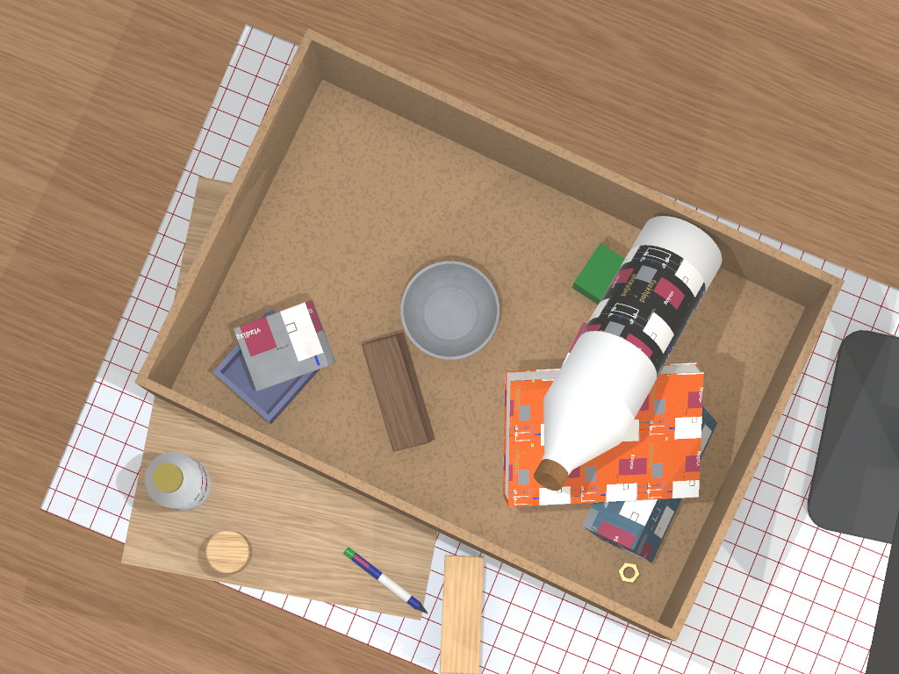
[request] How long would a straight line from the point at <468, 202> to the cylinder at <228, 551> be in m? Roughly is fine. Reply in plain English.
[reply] About 0.5 m apart.
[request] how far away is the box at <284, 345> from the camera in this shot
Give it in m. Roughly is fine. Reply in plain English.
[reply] It's about 2.9 m away.
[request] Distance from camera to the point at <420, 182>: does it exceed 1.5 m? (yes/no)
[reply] yes
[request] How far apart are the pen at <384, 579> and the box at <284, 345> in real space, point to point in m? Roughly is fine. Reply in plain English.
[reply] Straight line: 0.3 m.
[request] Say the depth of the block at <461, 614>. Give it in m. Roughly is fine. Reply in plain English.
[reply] Maybe 2.9 m.
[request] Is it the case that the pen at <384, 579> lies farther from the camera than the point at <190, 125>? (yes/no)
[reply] no
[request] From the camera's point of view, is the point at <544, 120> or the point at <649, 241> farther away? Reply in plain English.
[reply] I'd go with the point at <544, 120>.
